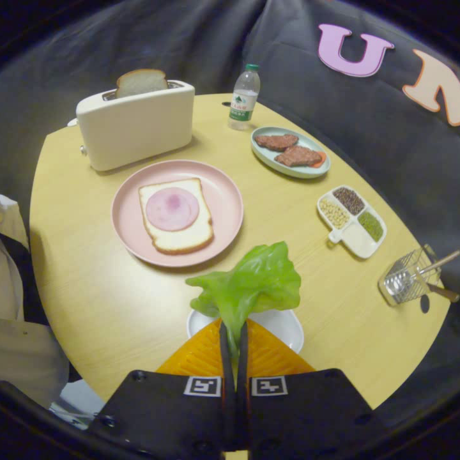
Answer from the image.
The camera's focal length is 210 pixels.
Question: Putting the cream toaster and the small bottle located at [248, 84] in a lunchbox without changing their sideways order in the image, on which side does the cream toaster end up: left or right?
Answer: left

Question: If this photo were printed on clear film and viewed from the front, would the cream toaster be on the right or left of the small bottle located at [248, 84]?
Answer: left

